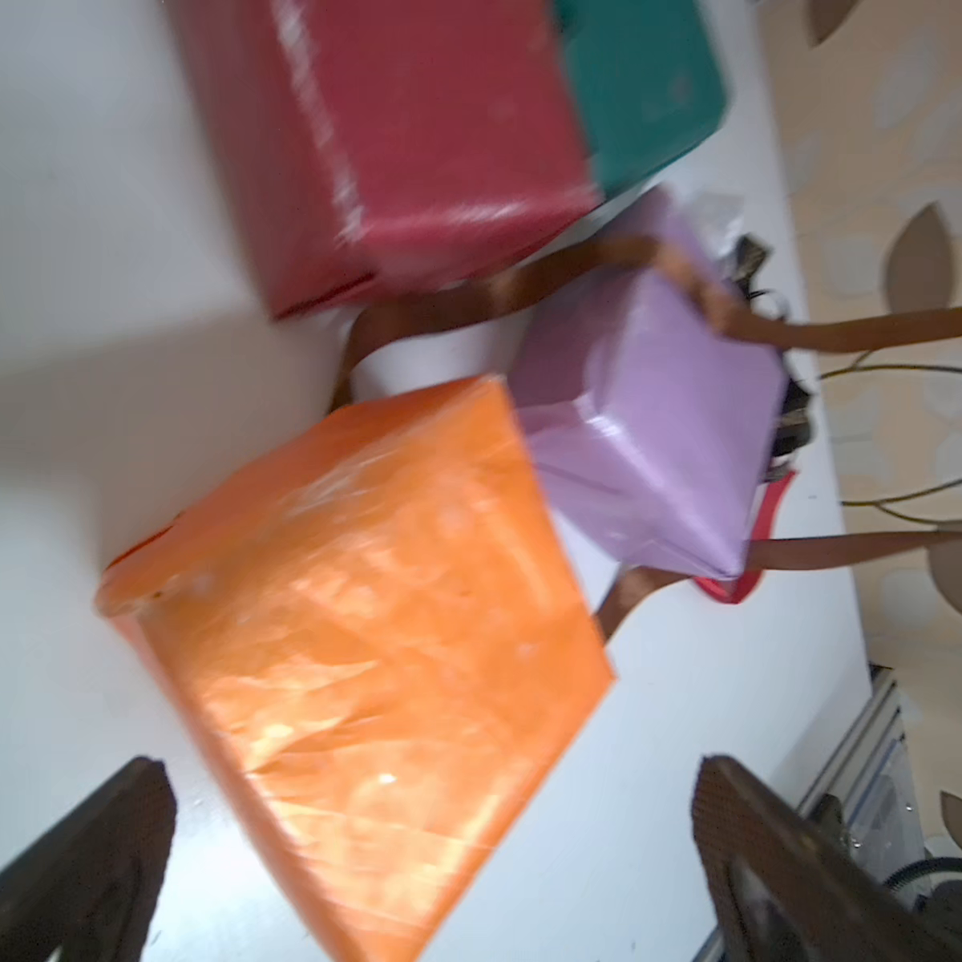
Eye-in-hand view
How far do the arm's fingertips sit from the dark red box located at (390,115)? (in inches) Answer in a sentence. That's about 7 inches.
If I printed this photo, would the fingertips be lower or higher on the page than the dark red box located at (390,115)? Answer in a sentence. In the photo, the fingertips appear lower than the dark red box located at (390,115).
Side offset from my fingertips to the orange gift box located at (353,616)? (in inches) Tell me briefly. 1 inch left or so.
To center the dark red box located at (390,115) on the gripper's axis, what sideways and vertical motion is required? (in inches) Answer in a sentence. It's 1 inch left and 4 inches up.
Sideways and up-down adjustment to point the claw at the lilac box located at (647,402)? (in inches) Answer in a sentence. Slide 4 inches right and 0 inches up.
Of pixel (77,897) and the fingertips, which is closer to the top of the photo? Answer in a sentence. The fingertips are closer to the top edge than pixel (77,897).
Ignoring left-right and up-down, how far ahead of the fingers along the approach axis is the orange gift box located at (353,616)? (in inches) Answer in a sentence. It's 2 inches.
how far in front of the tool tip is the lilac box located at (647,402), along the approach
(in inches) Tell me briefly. About 7 inches along the axis.
